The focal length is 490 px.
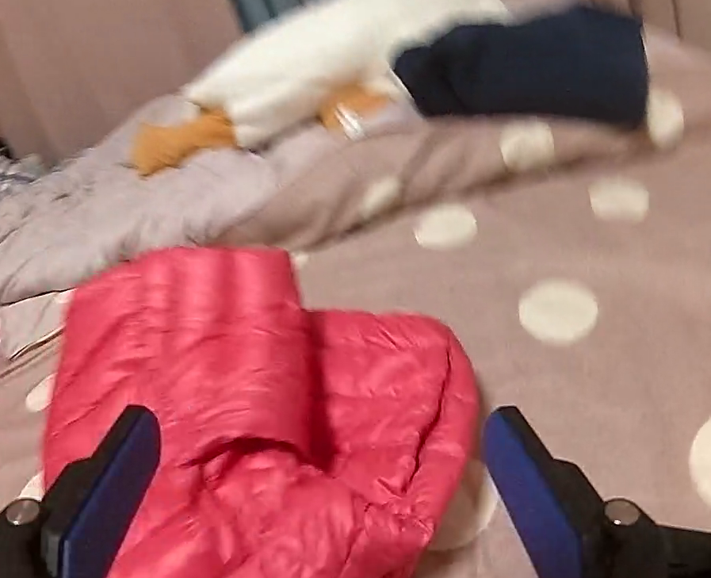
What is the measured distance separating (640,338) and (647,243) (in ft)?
0.374

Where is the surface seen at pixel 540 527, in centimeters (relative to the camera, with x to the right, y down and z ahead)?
(3.7, 4.7, 8.4)

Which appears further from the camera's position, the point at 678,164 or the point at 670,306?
the point at 678,164

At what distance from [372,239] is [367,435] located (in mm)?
303

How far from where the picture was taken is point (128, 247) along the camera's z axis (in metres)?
0.614

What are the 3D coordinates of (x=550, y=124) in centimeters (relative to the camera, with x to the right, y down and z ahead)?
(21.8, -18.1, 48.6)

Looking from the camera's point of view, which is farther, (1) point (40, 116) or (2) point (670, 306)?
(1) point (40, 116)

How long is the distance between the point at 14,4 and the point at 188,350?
149.1 centimetres

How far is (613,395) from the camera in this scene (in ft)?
0.926

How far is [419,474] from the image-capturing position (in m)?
0.218

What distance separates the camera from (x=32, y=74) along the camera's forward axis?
116.2cm

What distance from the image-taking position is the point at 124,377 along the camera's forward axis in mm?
264

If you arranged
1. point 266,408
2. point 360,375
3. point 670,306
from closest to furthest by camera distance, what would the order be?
1. point 266,408
2. point 360,375
3. point 670,306

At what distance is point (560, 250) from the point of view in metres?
0.406

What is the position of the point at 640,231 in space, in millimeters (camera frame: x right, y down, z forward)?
(261, -52, 388)

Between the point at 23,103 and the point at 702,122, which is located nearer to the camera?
the point at 702,122

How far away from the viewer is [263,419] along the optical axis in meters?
0.217

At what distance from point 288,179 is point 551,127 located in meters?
0.301

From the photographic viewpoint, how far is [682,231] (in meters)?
0.364

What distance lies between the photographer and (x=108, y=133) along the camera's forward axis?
4.282 ft

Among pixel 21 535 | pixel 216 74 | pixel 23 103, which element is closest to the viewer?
pixel 21 535

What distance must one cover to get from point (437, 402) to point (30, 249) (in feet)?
2.735

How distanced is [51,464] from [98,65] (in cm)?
133.1
